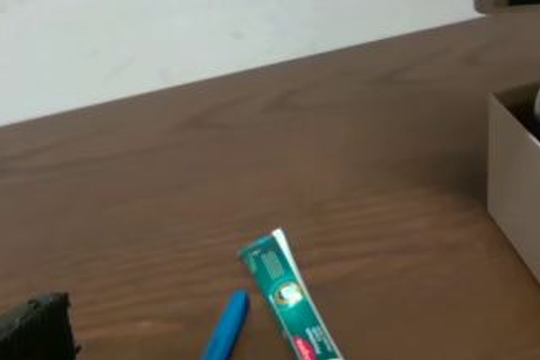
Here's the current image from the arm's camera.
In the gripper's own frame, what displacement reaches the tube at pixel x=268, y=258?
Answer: Left by 3.0 centimetres, down by 14.8 centimetres, forward by 19.2 centimetres.
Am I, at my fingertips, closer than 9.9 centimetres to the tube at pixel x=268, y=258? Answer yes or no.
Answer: No.
